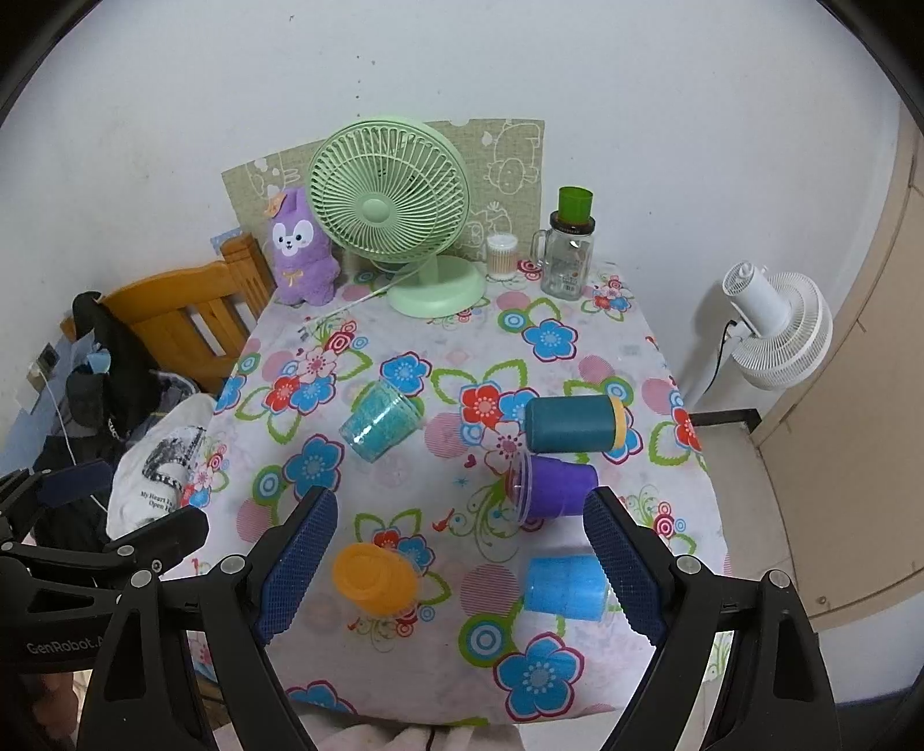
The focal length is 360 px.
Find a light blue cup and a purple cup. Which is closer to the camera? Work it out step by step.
Light blue cup: at (386, 415), depth ≈ 38.0 cm
Purple cup: at (547, 486), depth ≈ 31.2 cm
Comparison: 31.2 < 38.0
Answer: purple cup
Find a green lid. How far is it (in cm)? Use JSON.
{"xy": [576, 201], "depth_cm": 44.5}
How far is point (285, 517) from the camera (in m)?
0.37
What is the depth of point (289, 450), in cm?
42.9
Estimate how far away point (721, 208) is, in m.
0.52
